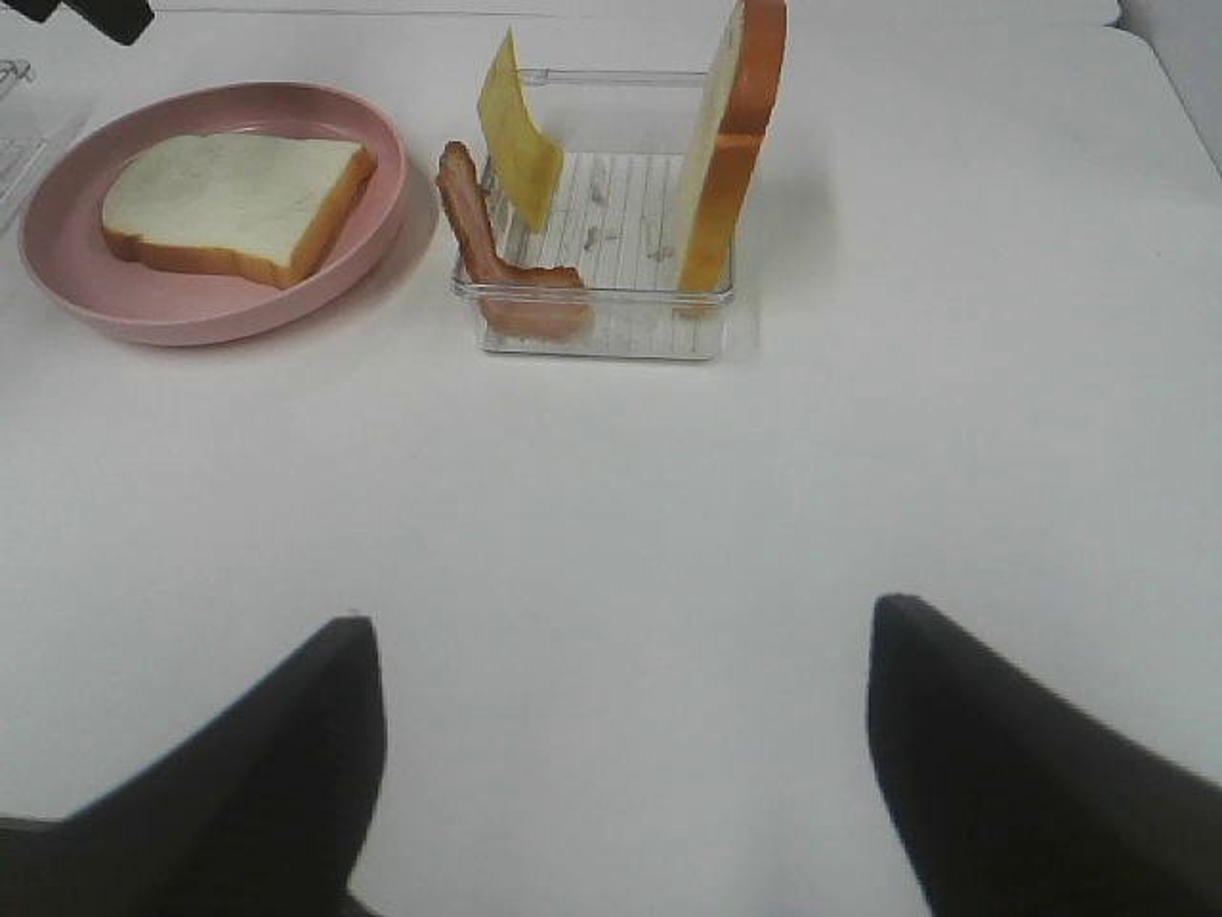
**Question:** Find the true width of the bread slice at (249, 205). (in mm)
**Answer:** 129 mm

